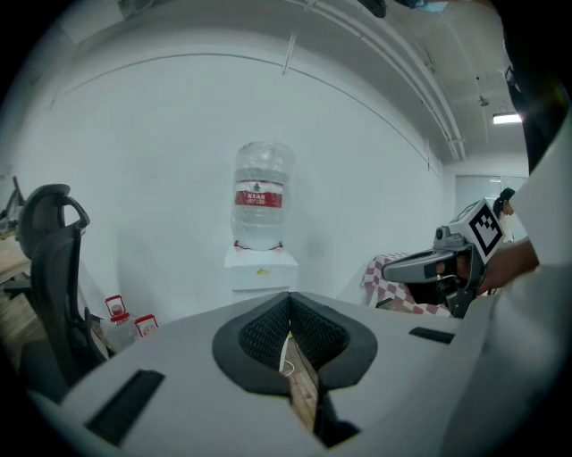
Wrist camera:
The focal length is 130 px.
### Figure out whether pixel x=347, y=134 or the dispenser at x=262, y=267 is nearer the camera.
dispenser at x=262, y=267

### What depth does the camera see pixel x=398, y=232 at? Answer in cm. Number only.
122.2

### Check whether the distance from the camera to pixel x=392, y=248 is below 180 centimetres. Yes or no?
yes

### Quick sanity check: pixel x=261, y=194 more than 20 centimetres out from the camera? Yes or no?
yes

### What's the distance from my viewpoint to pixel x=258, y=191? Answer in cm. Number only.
48.2

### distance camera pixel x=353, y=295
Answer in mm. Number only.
1113

